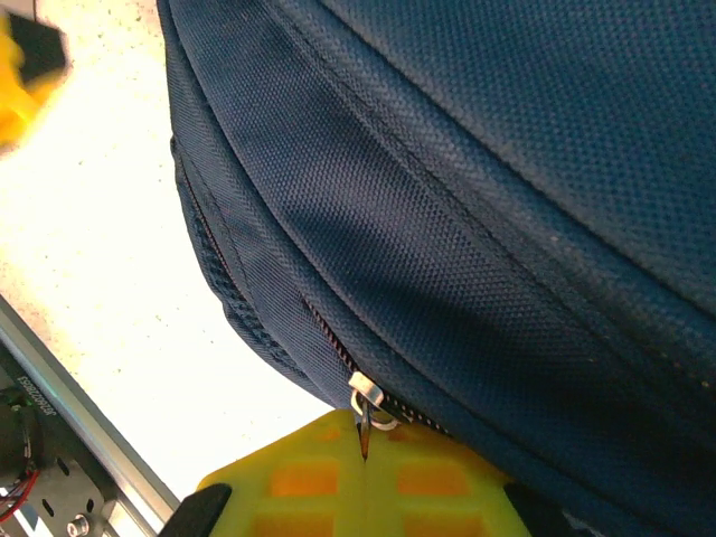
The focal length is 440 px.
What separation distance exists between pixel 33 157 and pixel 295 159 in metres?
0.33

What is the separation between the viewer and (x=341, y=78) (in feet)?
0.23

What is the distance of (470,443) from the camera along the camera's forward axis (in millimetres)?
69

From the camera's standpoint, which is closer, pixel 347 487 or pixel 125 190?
pixel 347 487

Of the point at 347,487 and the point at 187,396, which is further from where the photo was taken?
the point at 187,396

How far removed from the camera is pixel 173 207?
9.75 inches

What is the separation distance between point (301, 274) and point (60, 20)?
32.4 cm

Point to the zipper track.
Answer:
(319, 327)

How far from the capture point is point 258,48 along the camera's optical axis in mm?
82

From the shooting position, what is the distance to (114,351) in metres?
0.28

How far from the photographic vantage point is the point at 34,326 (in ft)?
1.06

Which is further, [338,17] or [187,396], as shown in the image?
[187,396]

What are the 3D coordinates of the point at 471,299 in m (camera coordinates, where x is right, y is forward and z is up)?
(0.017, 0.067, -0.004)

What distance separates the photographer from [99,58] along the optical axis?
0.891ft

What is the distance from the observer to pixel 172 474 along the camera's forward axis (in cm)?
26.1

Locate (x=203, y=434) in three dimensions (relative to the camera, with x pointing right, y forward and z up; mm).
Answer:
(-89, 247, -92)

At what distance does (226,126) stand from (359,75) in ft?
0.11

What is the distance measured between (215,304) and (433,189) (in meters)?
0.20
